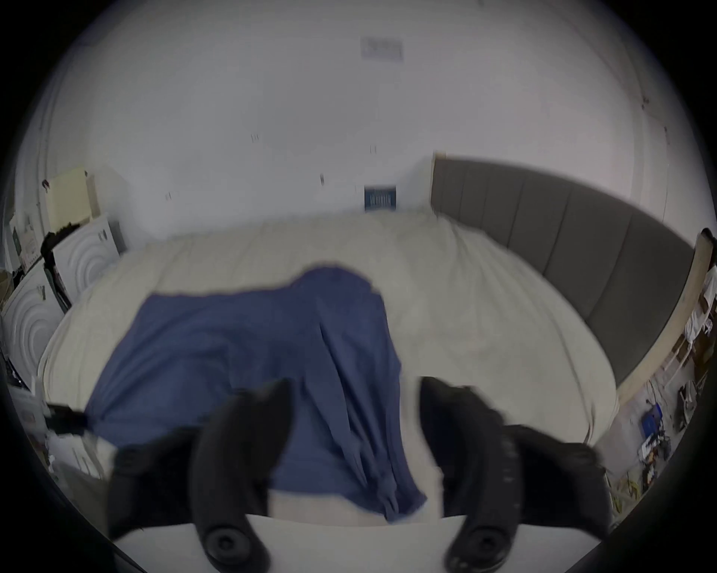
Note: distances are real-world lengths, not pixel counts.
Question: dist the point at <346, 184> to the point at <381, 444>? No need to be exact.
Answer: 1101 millimetres

Question: What is the Euclidean distance between the point at <534, 354> and the point at <365, 253>? No need to be exact.
Answer: 454 millimetres

Question: How far away does the point at <241, 165> sit from the point where this was shot? No need to be exact.
Answer: 876 millimetres

Question: Give the depth of the point at <365, 253> relative to the camera. No need to be exact.
Answer: 561 millimetres

